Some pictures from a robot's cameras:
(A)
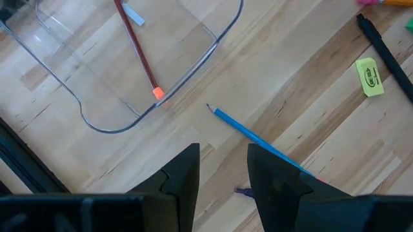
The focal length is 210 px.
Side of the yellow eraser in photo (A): right.
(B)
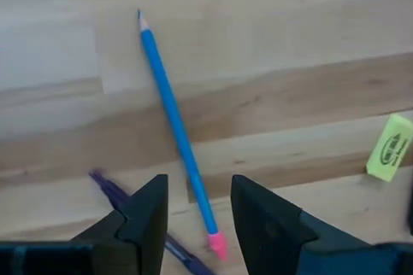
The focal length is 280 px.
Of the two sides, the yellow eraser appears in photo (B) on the right.
